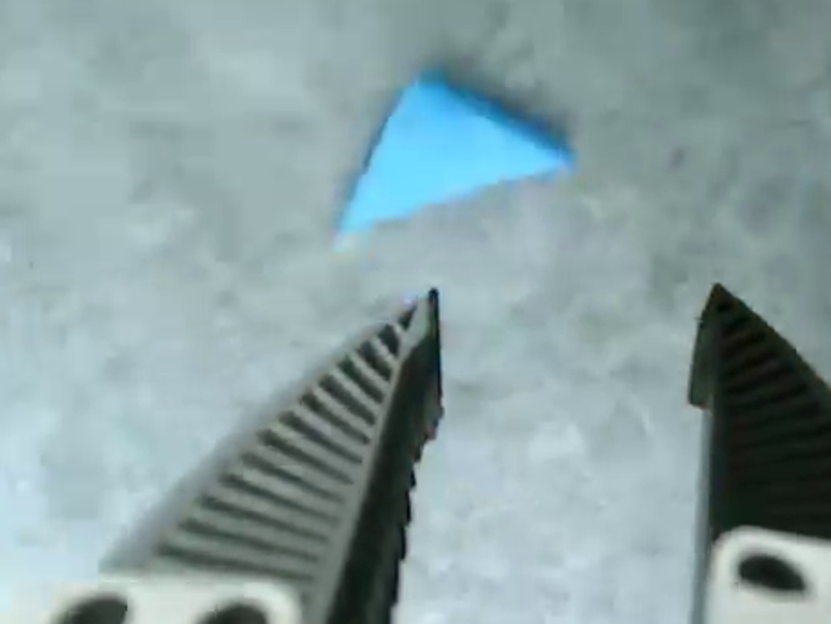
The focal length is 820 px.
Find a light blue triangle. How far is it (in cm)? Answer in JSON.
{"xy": [442, 146], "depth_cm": 15.9}
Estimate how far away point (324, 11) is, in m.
0.156
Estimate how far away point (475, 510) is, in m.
0.200
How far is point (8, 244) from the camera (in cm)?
17.1
